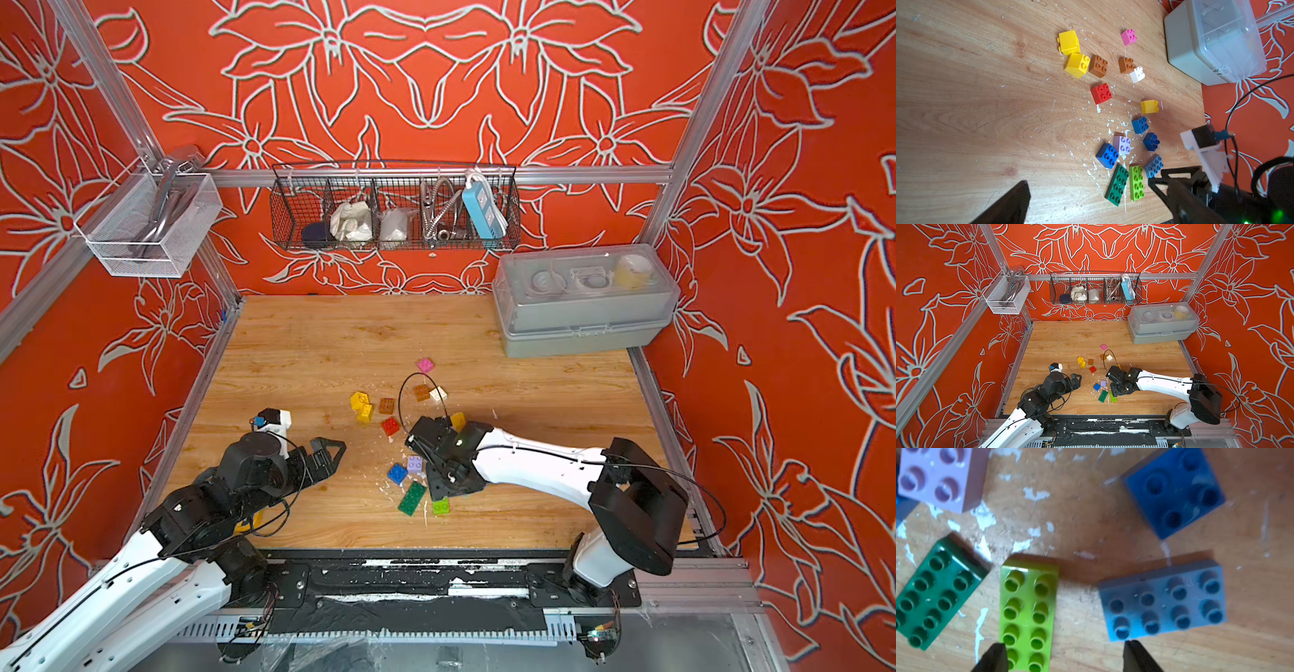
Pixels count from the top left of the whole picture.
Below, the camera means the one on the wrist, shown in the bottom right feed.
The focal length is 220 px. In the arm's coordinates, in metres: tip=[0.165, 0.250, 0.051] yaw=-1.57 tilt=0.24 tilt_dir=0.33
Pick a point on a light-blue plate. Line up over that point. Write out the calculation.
Light-blue plate: at (1163, 605)
Where the gripper would land: (1071, 600)
Offset right in the picture ≈ 0.050 m
Offset up in the picture ≈ 0.005 m, after correcting for the viewing angle (in raw pixels, the point is below the landing spot)
Picture right, in the arm's axes = (cos(yaw), sin(yaw)) = (cos(-1.57), sin(-1.57)) = (0.001, -1.000)
Picture up, in the arm's axes = (-sin(yaw), cos(yaw)) = (1.000, 0.001)
Move = offset right · picture right + offset up · picture up = 0.050 · (0.001, -1.000) + 0.005 · (1.000, 0.001) = (0.005, -0.050) m
Goal = tip + move = (0.165, 0.250) + (0.005, -0.050) = (0.170, 0.200) m
Length of the move = √(0.005² + (-0.050)²) = 0.050 m
Already lined up (within 0.02 m)? 0.050 ≥ 0.02, so no
